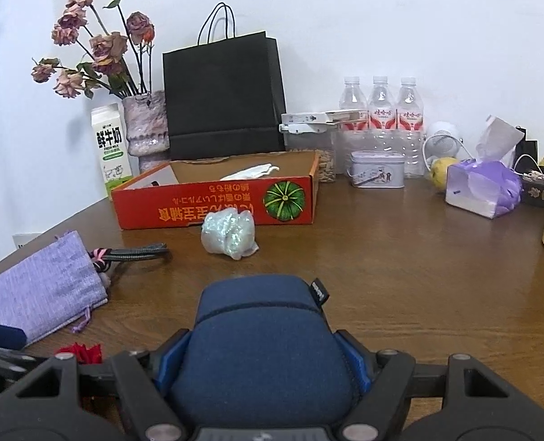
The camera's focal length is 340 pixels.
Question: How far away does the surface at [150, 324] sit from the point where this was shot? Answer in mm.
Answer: Approximately 281 millimetres.

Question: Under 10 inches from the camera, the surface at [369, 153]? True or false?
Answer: False.

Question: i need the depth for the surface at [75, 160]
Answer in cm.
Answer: Depth: 94.2 centimetres.

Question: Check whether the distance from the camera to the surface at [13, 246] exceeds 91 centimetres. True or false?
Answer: True.

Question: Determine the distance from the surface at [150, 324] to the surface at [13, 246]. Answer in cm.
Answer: Approximately 138.8 centimetres.

